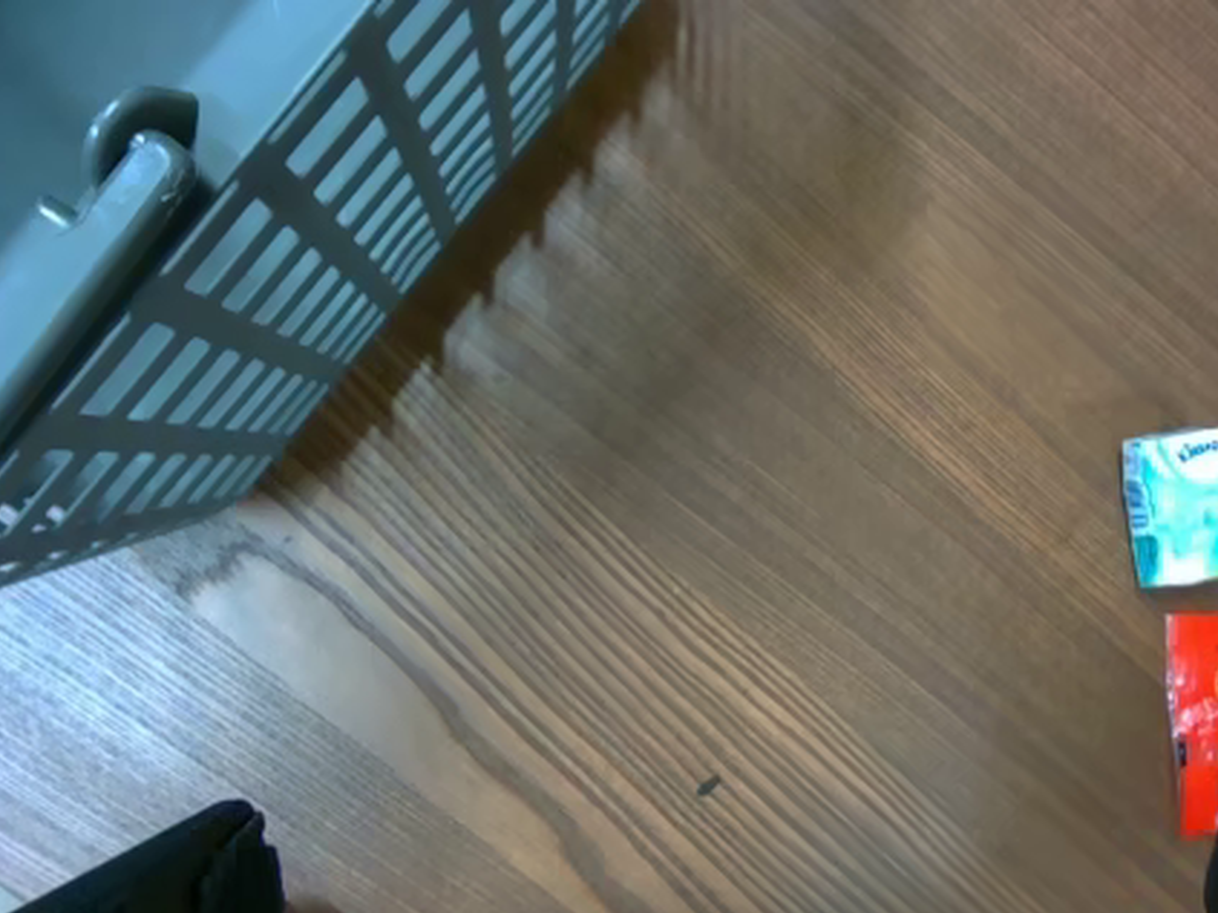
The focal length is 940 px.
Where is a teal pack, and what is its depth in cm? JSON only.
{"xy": [1187, 488], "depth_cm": 43.8}
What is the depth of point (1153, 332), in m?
0.465
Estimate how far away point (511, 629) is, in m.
0.428
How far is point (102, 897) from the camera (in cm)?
7.3
